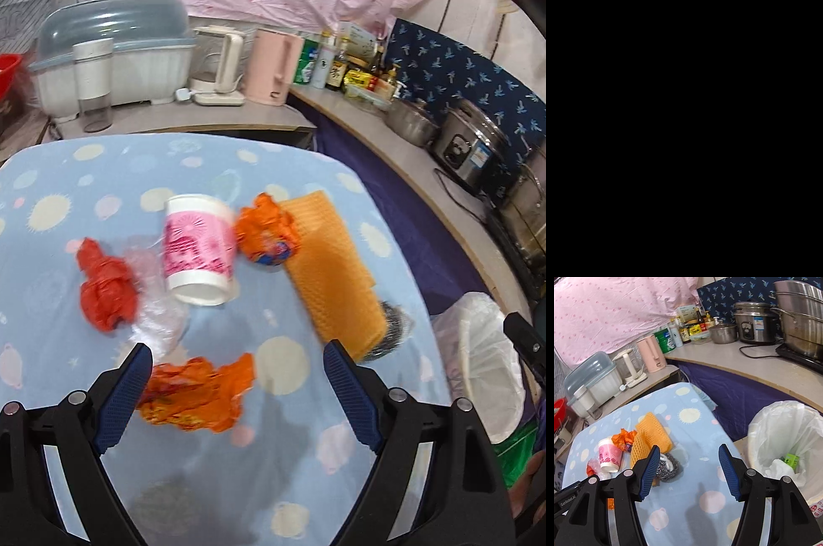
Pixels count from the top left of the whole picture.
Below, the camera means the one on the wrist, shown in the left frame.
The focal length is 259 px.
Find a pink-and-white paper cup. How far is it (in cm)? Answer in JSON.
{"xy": [199, 256], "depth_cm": 19.9}
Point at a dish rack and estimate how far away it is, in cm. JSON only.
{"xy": [117, 67], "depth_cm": 38.2}
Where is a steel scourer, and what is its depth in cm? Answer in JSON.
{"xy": [395, 332], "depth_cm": 19.5}
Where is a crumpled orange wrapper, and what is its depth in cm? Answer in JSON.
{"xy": [197, 397], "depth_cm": 15.4}
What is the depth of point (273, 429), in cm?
18.1
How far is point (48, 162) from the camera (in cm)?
30.4
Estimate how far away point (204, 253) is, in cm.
20.1
